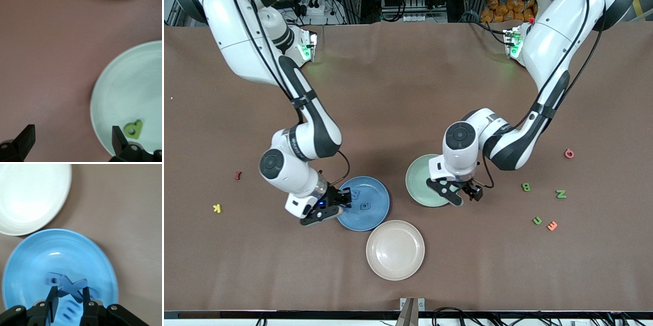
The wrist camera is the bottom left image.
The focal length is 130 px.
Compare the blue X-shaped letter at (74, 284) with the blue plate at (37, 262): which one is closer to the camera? The nearer one is the blue X-shaped letter.
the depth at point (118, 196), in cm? About 22.3 centimetres.
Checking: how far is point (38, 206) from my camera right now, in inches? Approximately 9.9 inches.
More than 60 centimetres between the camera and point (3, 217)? no
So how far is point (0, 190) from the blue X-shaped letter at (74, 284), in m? ~0.263 metres
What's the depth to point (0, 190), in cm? 27.3 centimetres from the camera.
